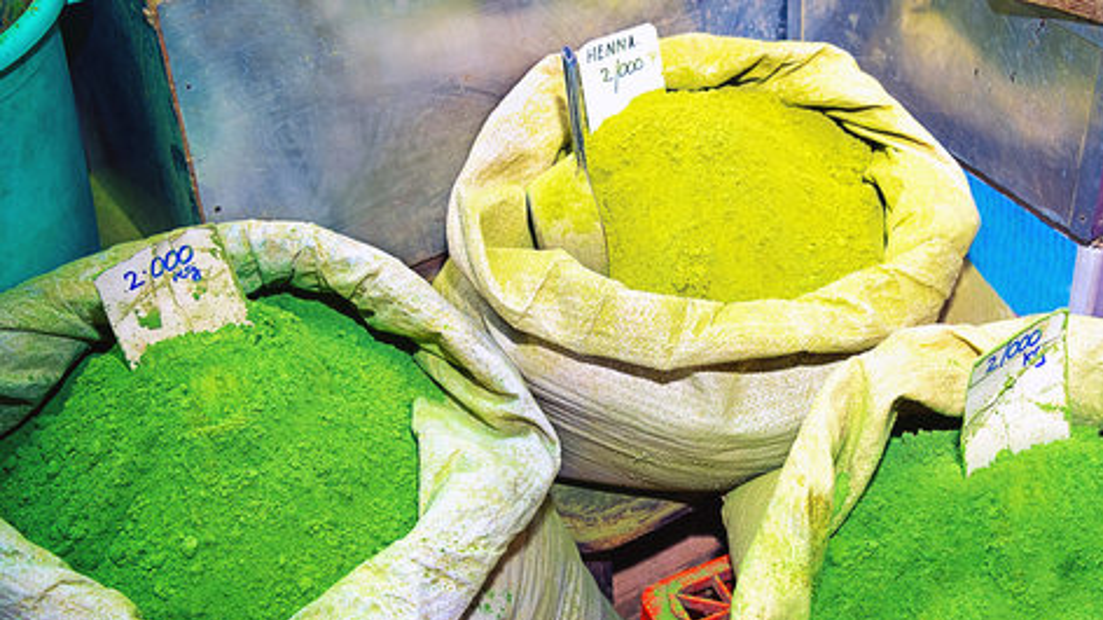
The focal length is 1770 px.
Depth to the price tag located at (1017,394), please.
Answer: 1.41m
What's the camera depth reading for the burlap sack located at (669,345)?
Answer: 1.49m
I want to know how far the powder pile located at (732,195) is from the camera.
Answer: 1.61m
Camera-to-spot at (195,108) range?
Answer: 1.52m
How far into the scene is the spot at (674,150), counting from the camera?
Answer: 1.64m
